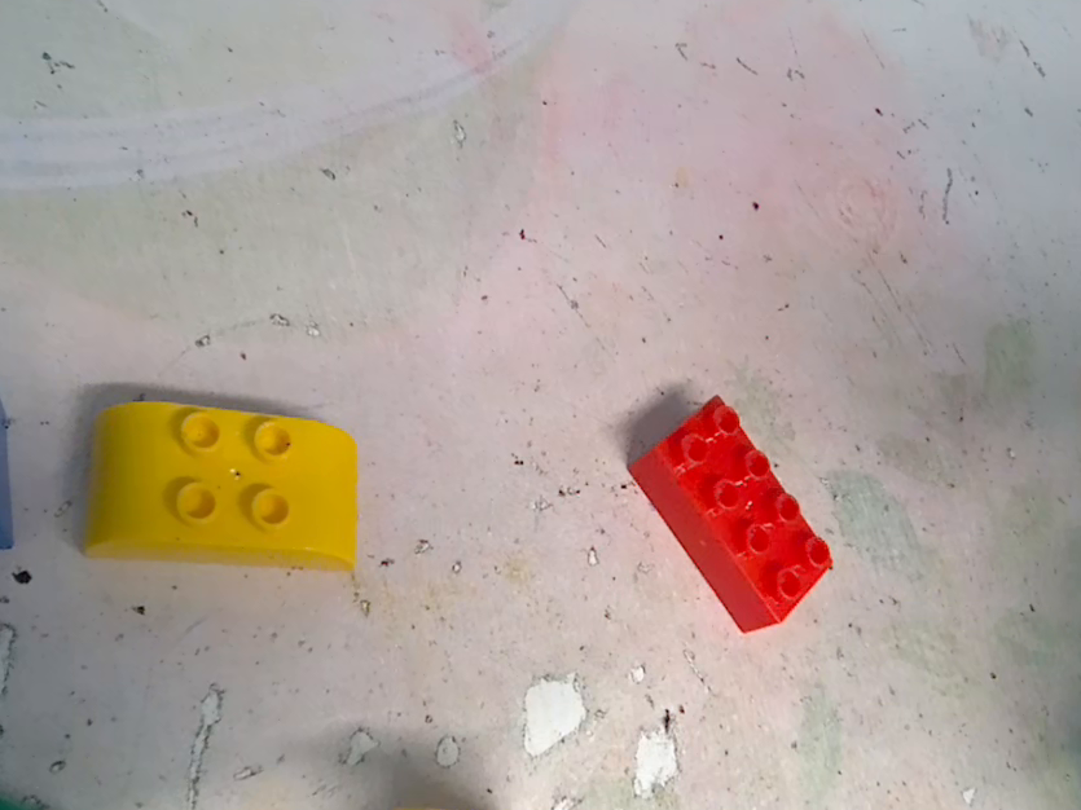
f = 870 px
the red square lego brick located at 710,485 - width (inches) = 1.4
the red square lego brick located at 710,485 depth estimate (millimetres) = 265
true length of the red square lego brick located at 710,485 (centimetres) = 6.2
